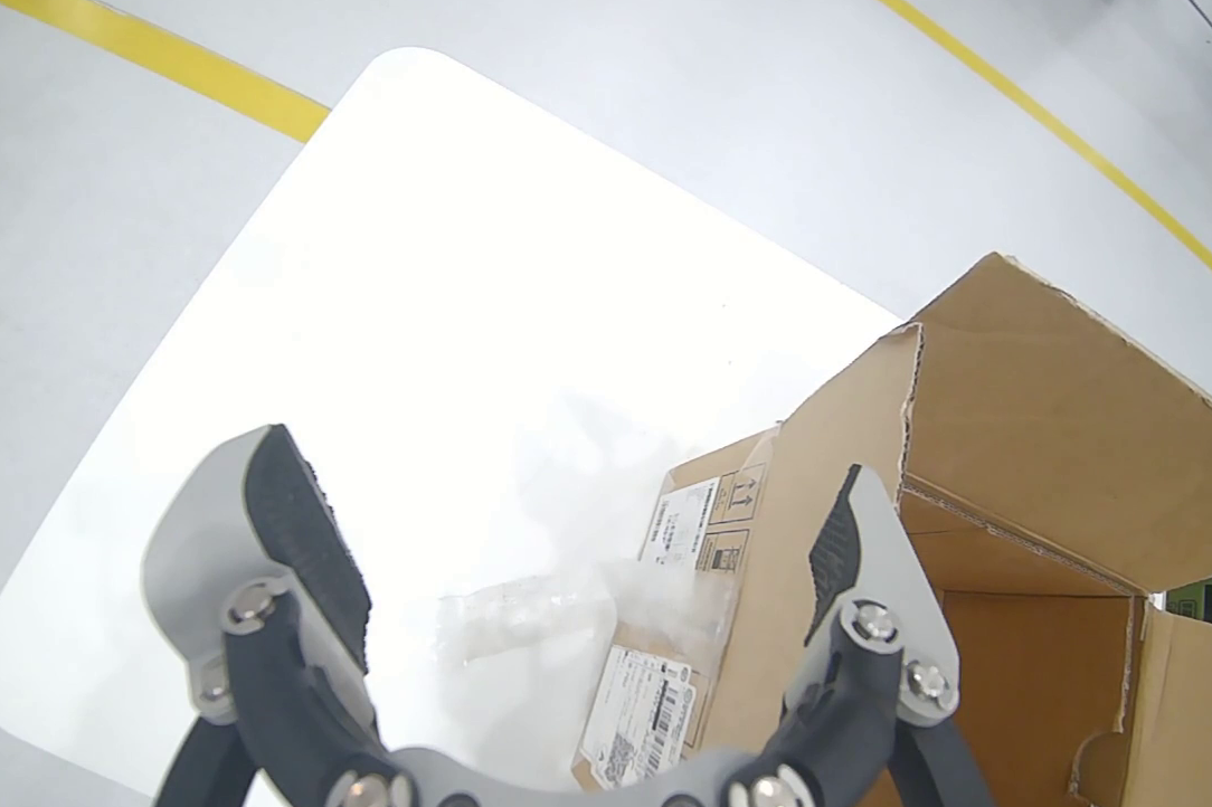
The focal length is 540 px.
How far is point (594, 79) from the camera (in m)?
1.262
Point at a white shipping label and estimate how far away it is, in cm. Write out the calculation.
Position in the image: (682, 514)
Endpoints: (666, 564), (690, 485)
Size in the image = √((690 - 666)² + (564 - 485)²) = 83 px
Real size ≈ 5.8 cm
Depth = focal length × real size / size in the image = 540 × 5.8 / 83 = 37.7 cm
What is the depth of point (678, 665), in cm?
25.7
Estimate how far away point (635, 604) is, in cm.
38.3
